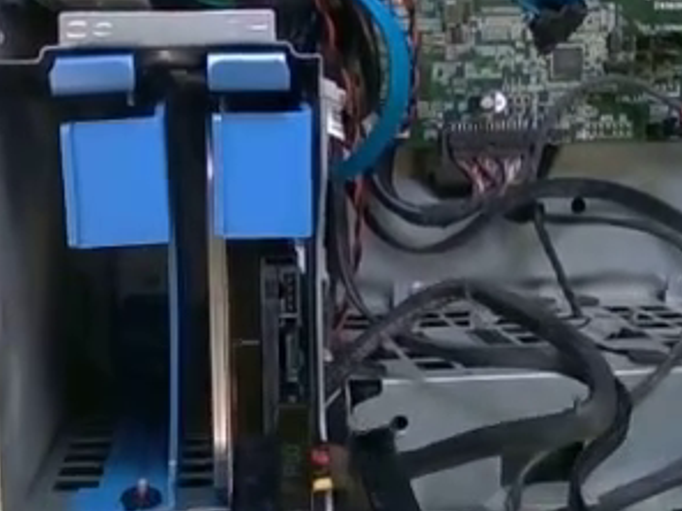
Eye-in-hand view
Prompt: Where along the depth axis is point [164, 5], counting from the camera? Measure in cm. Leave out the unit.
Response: 24.7

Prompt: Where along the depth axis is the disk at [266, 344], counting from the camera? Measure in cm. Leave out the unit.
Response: 19.7

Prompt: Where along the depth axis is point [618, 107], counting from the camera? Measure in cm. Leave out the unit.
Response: 34.1

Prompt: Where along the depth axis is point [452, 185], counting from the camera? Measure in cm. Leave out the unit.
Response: 33.6

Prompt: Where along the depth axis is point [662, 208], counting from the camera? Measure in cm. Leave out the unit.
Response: 35.7

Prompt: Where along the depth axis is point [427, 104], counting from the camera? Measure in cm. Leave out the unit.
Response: 32.7

